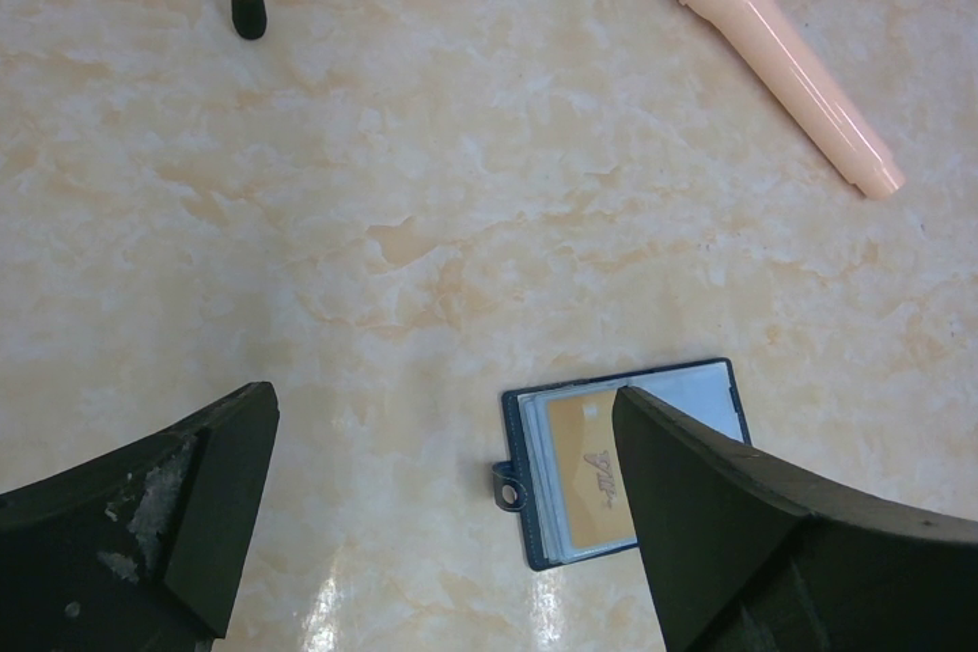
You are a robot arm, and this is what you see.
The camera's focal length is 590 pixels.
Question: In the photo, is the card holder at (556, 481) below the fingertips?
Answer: yes

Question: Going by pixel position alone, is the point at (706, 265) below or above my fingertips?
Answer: above

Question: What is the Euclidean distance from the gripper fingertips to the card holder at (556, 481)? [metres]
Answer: 0.211 metres

